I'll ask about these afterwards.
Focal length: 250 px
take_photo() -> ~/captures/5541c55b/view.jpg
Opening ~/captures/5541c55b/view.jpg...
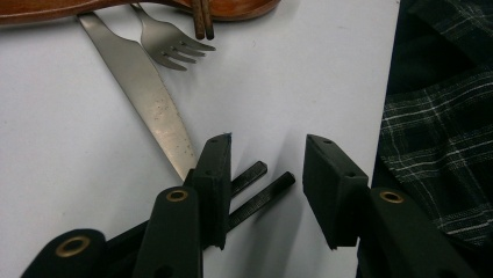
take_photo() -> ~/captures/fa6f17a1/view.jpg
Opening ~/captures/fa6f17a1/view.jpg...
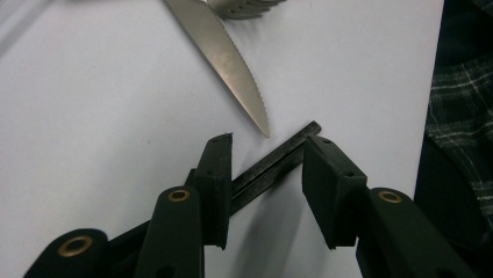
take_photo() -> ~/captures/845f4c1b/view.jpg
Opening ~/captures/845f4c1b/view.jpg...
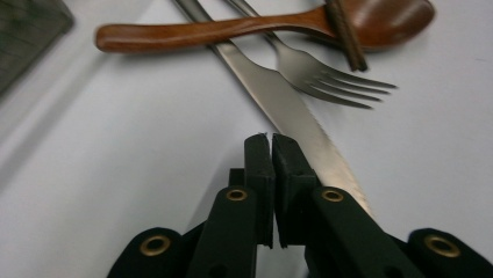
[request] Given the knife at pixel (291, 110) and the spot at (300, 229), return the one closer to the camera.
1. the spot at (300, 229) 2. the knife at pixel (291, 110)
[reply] 1. the spot at (300, 229)
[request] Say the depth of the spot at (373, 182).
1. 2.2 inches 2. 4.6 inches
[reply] 2. 4.6 inches
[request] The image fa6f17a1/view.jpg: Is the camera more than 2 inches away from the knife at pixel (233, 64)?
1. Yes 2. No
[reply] 1. Yes
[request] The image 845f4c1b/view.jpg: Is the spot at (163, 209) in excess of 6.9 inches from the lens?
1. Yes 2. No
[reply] 2. No
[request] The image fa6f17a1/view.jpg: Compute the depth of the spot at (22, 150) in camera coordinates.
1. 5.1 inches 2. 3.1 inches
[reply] 1. 5.1 inches
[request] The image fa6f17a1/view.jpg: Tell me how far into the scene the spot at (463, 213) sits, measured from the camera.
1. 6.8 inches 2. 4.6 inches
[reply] 1. 6.8 inches
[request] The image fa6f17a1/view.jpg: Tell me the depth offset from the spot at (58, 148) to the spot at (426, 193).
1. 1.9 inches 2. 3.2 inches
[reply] 1. 1.9 inches
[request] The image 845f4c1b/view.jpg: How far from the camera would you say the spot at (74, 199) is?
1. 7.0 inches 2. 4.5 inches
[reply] 2. 4.5 inches
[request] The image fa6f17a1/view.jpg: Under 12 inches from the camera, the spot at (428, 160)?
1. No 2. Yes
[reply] 2. Yes
